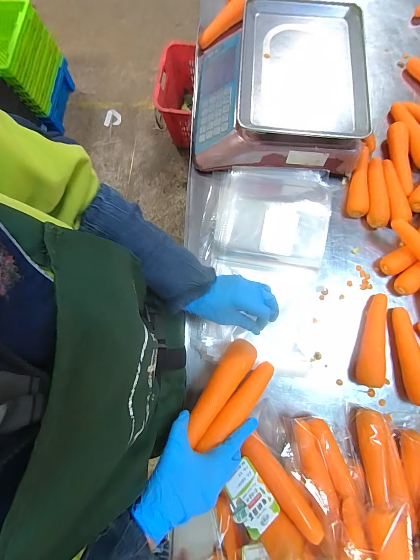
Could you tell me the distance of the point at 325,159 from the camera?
51.3 centimetres

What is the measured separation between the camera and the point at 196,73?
2.242 feet

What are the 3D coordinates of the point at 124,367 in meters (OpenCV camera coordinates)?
(-0.068, 0.071, 0.232)

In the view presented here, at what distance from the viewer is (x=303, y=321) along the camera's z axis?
0.51 m

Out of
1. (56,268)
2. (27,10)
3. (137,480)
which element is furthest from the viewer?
(27,10)

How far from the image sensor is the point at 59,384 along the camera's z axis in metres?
0.17

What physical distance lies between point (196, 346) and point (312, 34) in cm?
67.4

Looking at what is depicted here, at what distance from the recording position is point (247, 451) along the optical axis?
425 mm

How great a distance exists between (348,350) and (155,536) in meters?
0.40

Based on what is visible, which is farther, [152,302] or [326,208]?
[326,208]

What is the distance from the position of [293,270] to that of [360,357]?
20.1cm

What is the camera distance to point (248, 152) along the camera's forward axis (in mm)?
521

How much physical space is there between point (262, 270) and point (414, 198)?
1.101 feet

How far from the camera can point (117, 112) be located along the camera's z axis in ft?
5.71

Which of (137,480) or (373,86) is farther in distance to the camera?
(373,86)

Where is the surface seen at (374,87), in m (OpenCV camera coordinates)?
(0.400, -0.467, 0.627)

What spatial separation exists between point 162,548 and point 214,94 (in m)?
0.75

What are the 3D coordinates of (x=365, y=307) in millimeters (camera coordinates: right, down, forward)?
(302, 53, 509)

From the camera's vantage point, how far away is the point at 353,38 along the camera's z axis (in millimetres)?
535

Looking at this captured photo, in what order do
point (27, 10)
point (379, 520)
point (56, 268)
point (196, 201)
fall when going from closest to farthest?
1. point (56, 268)
2. point (379, 520)
3. point (196, 201)
4. point (27, 10)

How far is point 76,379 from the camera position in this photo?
0.18m

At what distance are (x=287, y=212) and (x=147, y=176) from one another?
4.576ft

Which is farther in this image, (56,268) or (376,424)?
(376,424)
